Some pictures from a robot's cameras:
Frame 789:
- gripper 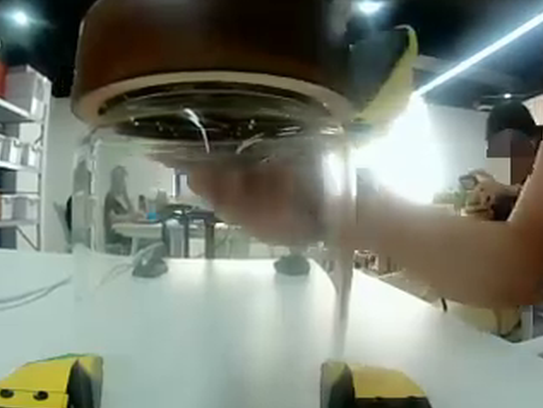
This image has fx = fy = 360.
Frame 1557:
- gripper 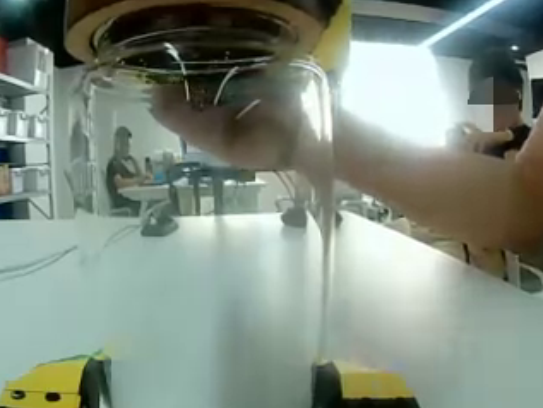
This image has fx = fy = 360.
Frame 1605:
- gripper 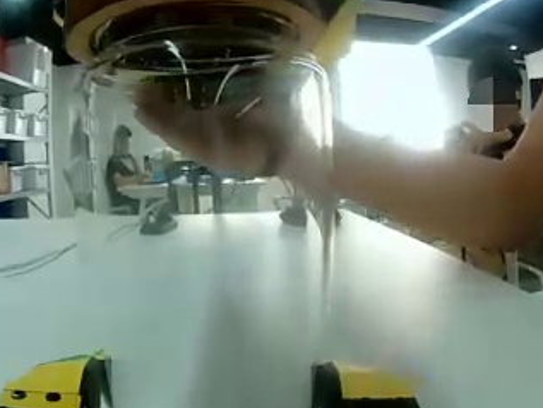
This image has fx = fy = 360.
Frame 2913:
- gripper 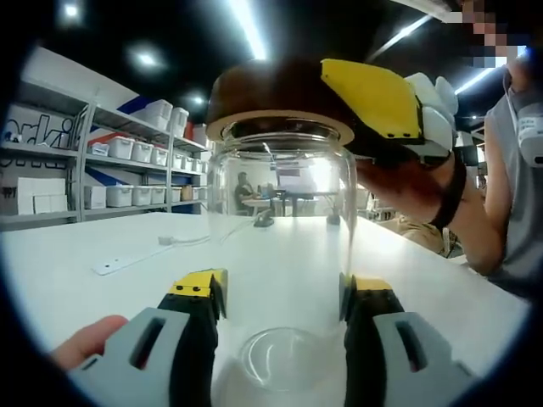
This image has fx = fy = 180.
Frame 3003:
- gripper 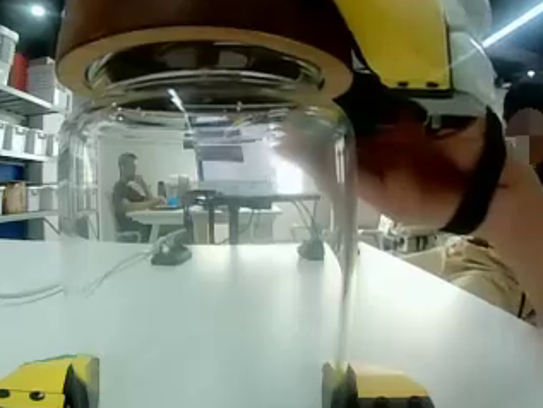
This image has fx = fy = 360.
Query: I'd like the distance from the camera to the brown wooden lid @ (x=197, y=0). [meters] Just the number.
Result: 0.066
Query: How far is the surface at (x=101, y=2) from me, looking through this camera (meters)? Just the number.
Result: 0.067
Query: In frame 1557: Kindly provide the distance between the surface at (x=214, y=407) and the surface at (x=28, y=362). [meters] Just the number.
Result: 0.159
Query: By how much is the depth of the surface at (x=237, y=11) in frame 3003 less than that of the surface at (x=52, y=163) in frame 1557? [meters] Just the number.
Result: 3.188
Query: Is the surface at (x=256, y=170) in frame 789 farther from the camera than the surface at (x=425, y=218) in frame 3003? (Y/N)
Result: N
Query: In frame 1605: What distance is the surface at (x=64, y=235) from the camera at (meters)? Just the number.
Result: 0.595
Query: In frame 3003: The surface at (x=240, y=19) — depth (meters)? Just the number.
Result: 0.069
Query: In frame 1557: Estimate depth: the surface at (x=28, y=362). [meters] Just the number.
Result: 0.171
